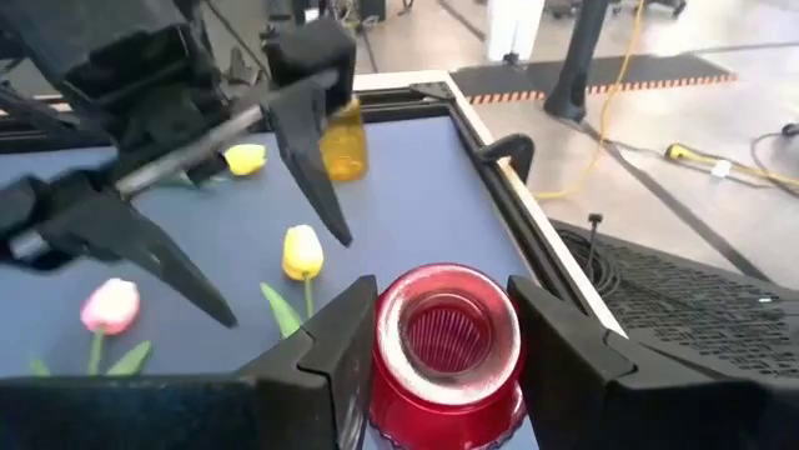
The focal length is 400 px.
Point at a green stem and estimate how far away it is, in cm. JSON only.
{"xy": [95, 355], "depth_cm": 30.1}
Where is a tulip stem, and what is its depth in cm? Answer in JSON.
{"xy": [308, 298], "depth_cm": 34.4}
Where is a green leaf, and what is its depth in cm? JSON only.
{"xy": [129, 364], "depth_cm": 29.2}
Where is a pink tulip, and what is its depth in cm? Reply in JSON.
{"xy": [109, 311], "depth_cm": 30.7}
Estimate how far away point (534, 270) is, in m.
0.371
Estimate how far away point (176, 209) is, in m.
0.432
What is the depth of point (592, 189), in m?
1.896
